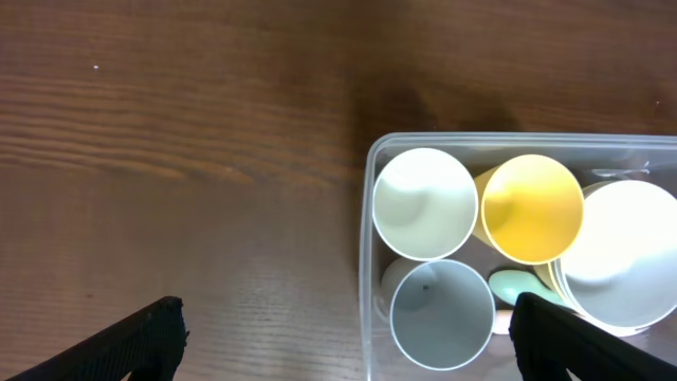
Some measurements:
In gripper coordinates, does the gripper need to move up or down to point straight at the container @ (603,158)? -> down
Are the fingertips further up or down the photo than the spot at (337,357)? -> up
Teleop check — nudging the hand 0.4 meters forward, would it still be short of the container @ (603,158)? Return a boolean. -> false
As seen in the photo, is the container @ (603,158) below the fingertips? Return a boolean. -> false
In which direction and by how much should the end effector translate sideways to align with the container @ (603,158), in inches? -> right by 8.6 inches
